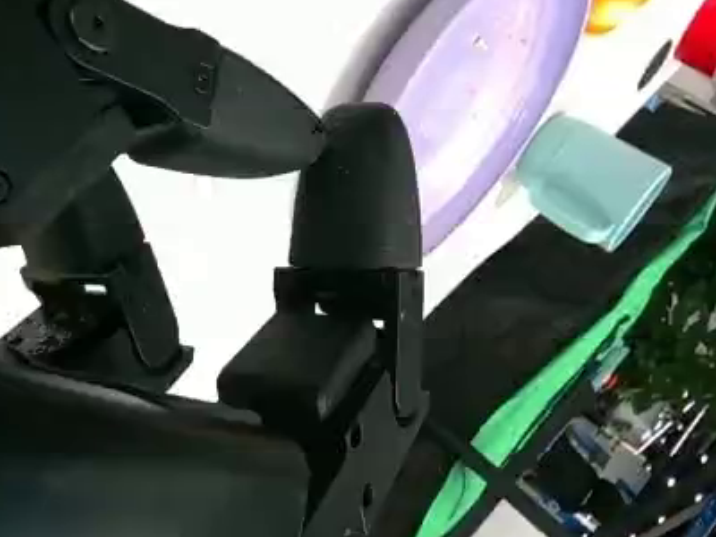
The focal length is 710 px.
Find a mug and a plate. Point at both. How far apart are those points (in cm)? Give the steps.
Mug: at (589, 183), depth ≈ 52.1 cm
Plate: at (485, 65), depth ≈ 38.2 cm
Difference across the image ≈ 11.8 cm
Depth difference = 52.1 - 38.2 = 13.9 cm
Straight-line distance = √(difference across the image² + depth difference²) = √(11.8² + 13.9²) = 18.2 cm
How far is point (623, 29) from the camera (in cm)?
55.6
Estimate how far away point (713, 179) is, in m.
1.094
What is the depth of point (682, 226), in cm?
107.0
